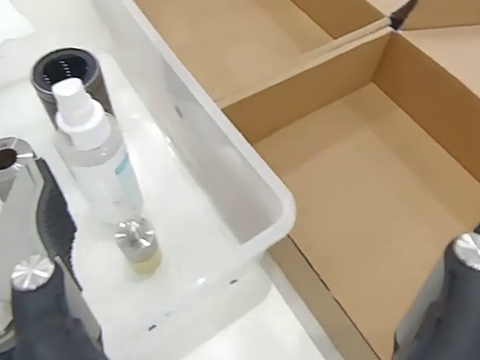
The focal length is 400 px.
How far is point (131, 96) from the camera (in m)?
0.387
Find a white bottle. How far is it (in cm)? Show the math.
Position in the image: (97, 158)
Opposite edges: (64, 161), (123, 141)
Size in the image = √((123 − 64)² + (161 − 141)²) = 62 px
Physical size ≈ 3.6 cm
Distance = focal length × physical size / size in the image = 400 × 3.6 / 62 = 23.2 cm
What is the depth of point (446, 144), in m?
0.385
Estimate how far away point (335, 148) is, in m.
0.374
